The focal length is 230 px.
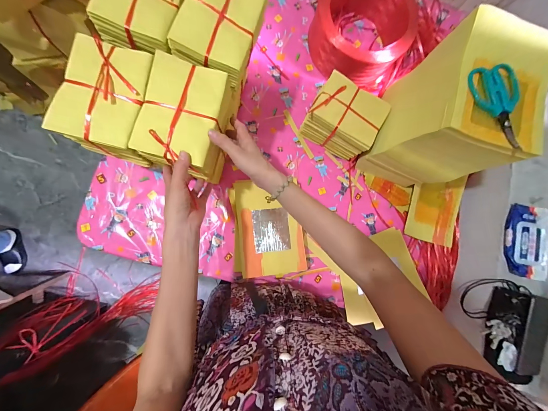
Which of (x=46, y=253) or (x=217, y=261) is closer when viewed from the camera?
(x=217, y=261)

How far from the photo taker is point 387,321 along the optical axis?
30.0cm

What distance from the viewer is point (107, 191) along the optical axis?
23.18 inches

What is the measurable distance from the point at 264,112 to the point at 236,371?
612mm

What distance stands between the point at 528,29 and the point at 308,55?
1.542ft

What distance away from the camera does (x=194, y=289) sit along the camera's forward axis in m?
0.359

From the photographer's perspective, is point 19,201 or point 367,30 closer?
point 367,30

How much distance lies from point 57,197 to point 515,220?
1.831m

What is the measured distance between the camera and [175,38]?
369mm

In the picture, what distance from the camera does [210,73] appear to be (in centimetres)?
38.7

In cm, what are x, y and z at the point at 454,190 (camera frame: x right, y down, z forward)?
(52.3, -4.2, 67.7)

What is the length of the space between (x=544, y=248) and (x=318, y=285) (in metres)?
0.528

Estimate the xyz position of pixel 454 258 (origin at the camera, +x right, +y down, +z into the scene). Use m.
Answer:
(0.503, 0.147, 0.652)

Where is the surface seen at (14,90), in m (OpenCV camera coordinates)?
(-1.078, -0.476, 0.970)

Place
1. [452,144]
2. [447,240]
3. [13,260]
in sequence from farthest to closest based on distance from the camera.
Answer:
[13,260] → [447,240] → [452,144]

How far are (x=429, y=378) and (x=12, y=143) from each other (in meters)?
1.974

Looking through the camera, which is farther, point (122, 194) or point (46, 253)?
point (46, 253)

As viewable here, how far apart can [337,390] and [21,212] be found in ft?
5.633

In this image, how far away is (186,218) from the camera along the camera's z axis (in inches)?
14.18

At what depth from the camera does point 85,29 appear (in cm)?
50.3

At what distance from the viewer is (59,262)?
122.5 centimetres

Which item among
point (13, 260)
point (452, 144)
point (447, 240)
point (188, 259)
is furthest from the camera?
point (13, 260)

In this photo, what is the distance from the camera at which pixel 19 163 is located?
3.949ft
